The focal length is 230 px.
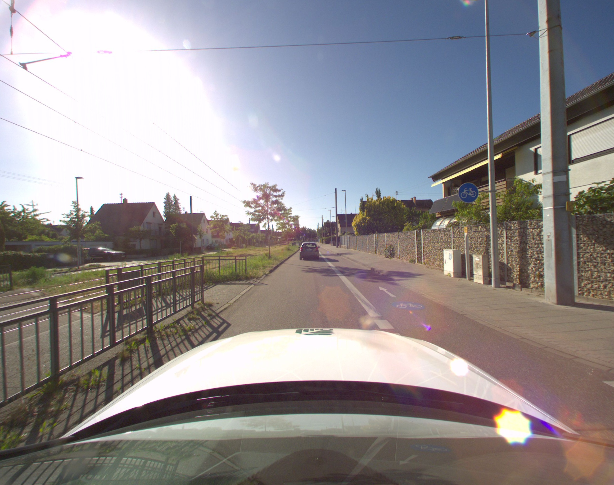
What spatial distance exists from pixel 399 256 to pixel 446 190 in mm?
7434

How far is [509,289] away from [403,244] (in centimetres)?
813

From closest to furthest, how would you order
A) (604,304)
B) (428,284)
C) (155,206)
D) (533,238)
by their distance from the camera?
(604,304) < (533,238) < (428,284) < (155,206)

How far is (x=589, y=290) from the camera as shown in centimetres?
512

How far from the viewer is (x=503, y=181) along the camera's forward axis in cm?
1186

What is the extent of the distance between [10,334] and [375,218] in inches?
1232

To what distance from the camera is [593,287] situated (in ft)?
16.7

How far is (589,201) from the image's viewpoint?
6.16 m

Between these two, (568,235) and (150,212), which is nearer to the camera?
(568,235)

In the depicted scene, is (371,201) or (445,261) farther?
(371,201)

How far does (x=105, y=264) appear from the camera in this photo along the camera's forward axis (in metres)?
24.3

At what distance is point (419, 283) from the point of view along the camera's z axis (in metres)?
8.10

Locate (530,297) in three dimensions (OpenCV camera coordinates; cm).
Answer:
(545, 138, 570)

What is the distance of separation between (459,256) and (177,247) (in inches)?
1767

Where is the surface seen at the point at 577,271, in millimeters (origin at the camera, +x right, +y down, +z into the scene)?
(6155, 686, 5321)

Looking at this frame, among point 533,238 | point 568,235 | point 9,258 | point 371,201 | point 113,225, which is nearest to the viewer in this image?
point 568,235

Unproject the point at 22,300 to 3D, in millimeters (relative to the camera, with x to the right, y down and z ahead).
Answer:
(-9208, 1862, 7336)

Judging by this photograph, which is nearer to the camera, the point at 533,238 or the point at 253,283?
the point at 533,238

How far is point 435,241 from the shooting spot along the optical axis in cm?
1075

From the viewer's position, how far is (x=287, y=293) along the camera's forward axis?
23.6 feet

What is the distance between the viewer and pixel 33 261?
1909 centimetres

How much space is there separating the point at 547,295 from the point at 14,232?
48.8 metres

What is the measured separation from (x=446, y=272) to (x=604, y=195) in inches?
181
